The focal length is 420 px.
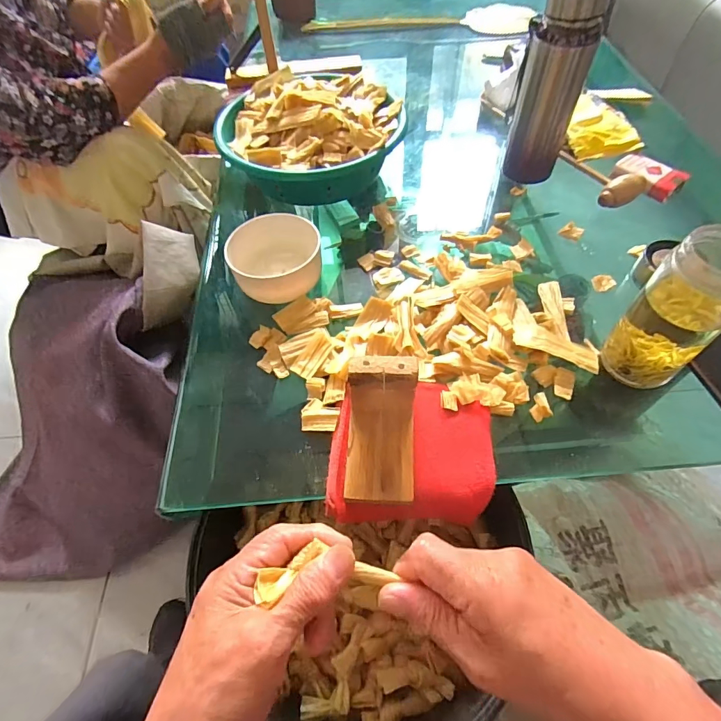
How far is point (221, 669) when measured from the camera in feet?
0.676

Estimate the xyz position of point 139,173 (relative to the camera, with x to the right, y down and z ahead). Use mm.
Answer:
(-332, -281, 630)

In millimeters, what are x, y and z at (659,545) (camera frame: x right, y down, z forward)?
(437, 271, 613)

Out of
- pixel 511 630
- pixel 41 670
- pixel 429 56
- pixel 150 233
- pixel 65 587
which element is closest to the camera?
pixel 511 630

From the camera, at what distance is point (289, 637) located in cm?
21.9

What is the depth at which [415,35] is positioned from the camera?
926mm

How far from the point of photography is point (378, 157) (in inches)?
21.70

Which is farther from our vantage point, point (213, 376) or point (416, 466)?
point (213, 376)

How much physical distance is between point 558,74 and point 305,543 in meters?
0.588

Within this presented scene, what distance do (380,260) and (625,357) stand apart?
293 millimetres

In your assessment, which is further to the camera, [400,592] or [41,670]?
[41,670]

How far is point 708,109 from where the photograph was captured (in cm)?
95.3

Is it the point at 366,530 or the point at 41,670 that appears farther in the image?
the point at 41,670

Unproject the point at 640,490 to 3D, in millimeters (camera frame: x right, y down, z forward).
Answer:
(429, 200, 643)

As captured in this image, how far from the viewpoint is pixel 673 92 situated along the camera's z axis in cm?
103.9

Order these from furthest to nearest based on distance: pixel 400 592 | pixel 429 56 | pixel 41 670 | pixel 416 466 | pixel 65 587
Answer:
1. pixel 429 56
2. pixel 65 587
3. pixel 41 670
4. pixel 416 466
5. pixel 400 592

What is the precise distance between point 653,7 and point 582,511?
1249 mm

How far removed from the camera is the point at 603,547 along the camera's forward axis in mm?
620

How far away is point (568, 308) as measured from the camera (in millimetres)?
483

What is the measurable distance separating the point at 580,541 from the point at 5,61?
110.4cm

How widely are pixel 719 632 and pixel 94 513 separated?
0.921m

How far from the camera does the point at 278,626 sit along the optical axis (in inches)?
8.67

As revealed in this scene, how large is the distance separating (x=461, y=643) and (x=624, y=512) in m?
0.522
